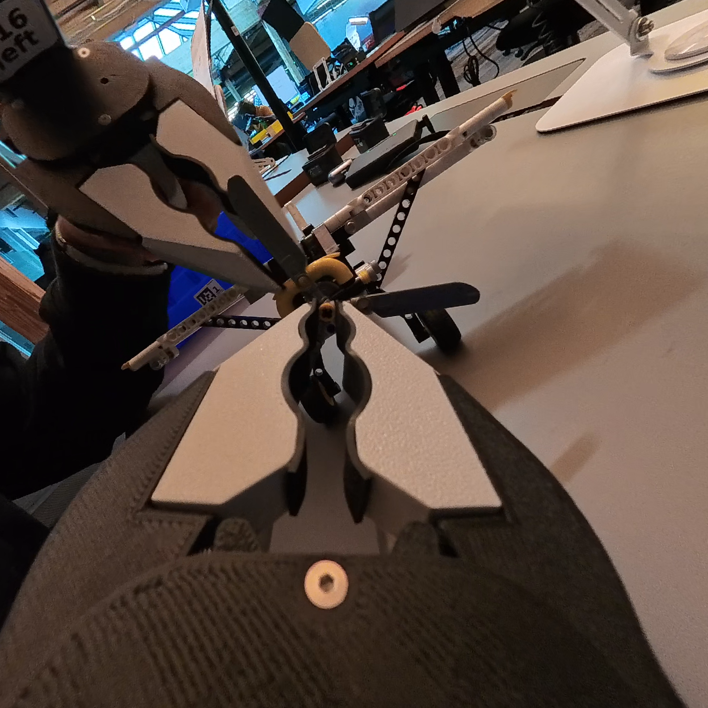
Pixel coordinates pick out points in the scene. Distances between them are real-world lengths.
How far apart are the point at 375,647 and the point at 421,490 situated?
2.7cm

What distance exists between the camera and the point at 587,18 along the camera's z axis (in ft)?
5.270

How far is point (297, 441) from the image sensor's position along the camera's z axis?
0.250 feet

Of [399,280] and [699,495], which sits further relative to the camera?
[399,280]

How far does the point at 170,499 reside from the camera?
6.4cm

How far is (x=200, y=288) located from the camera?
1.635 feet

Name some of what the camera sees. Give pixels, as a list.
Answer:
- small yellow hub pin [326, 310]

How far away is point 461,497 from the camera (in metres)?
0.068

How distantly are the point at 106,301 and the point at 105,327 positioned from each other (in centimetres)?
2.9

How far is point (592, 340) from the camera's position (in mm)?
182

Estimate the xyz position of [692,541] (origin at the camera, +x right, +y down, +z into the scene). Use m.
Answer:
(0.102, 0.056, 0.121)

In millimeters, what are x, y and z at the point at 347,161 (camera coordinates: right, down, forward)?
(-14, -357, 646)

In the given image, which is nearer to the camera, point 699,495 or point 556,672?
point 556,672

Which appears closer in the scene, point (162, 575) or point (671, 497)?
point (162, 575)

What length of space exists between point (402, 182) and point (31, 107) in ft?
0.615

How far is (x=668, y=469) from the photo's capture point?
0.443 feet

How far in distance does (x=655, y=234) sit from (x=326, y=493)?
0.229 m

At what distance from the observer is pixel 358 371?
100 millimetres
